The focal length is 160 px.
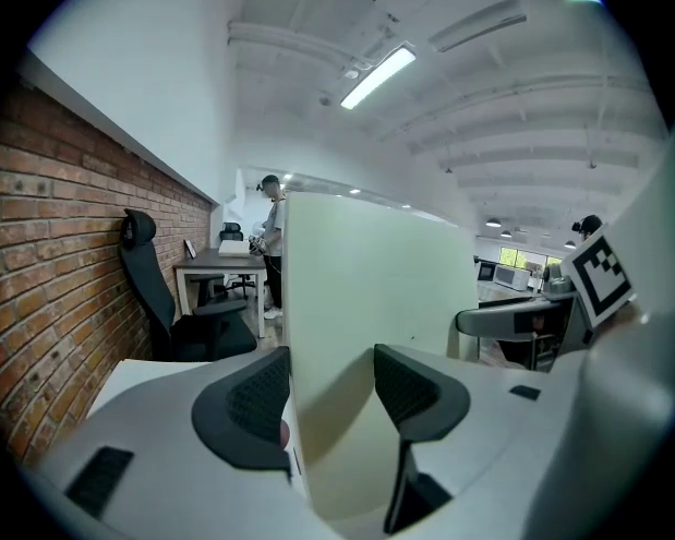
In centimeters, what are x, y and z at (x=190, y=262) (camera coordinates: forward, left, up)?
(115.5, 128.9, 6.6)

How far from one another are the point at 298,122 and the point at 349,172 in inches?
55.86

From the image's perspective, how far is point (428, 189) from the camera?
439.3cm

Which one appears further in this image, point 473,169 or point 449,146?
point 473,169

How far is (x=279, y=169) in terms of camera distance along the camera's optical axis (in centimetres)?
255.5

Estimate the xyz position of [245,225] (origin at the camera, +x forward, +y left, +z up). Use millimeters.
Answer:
(5532, 3390, 1667)

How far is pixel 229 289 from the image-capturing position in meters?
2.512

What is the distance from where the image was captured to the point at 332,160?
2940 millimetres

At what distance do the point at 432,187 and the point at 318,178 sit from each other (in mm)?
3747

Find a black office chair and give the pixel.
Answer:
[167,309]

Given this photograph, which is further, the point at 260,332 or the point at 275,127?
the point at 275,127

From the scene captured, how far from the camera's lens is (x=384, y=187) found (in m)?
3.669

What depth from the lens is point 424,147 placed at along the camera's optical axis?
317.7 cm

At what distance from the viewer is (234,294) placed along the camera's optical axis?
96.76 inches

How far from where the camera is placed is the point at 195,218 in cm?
147.7

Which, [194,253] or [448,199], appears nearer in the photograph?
[194,253]

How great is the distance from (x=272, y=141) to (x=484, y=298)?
390.5cm

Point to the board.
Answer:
(373,286)

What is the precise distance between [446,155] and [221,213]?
5.351 meters
